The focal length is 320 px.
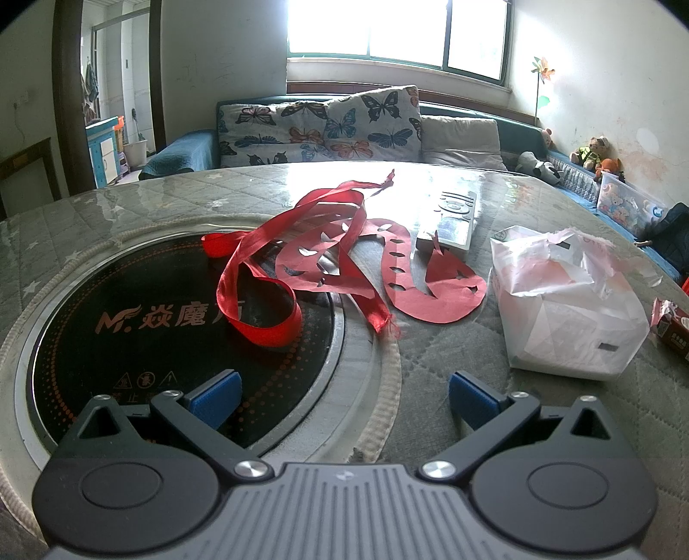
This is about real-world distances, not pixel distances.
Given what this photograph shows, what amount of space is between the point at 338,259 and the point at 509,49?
3102 millimetres

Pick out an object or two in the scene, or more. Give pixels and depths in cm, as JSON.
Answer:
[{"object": "red ribbon", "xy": [258, 297], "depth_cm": 20.1}, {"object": "remote control", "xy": [452, 219], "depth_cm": 26.6}, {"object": "black induction hob", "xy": [128, 336], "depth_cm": 16.7}, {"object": "white plastic bag", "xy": [564, 301], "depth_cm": 12.6}]

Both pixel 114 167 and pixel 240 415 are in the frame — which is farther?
pixel 114 167

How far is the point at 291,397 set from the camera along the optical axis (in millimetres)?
147

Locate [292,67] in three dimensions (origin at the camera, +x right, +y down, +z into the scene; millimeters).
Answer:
(-383, -1707, 1898)

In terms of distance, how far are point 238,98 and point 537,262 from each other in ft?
6.105

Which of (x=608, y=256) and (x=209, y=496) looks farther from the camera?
(x=608, y=256)

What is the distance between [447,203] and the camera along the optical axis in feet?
0.987

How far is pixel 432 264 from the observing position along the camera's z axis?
0.719ft

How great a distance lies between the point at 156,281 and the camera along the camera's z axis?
21.2cm

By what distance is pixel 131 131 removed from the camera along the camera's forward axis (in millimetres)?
2819

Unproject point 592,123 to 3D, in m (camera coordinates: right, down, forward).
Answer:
(1.621, -1.142, 1.372)

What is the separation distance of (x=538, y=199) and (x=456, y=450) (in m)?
0.478

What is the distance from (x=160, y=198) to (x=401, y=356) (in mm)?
352

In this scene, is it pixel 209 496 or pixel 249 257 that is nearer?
pixel 209 496

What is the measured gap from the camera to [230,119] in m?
1.356

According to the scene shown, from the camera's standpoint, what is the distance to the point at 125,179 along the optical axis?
2.509m

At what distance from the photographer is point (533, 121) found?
6.389 ft
